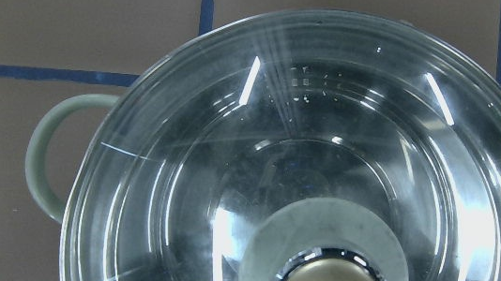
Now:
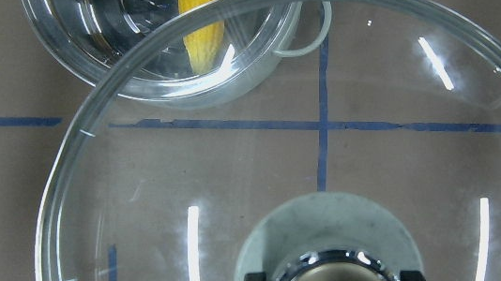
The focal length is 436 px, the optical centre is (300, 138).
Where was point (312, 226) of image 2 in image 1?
moved
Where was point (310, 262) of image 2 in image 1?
moved
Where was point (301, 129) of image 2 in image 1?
out of view
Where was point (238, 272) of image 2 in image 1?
moved
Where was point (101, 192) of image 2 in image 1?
out of view
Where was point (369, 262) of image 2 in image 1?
moved
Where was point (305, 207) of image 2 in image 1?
moved
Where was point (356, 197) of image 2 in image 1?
moved
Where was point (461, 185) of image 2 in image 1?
out of view
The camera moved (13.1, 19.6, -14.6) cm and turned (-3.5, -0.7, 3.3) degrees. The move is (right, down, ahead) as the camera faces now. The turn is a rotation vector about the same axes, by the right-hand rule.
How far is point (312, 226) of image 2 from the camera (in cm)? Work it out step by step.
Same point in image 1: it moved, so can't triangulate
Estimated depth ≈ 16.0 cm
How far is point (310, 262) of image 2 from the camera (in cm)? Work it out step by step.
Same point in image 1: it moved, so can't triangulate
Estimated depth ≈ 14.1 cm
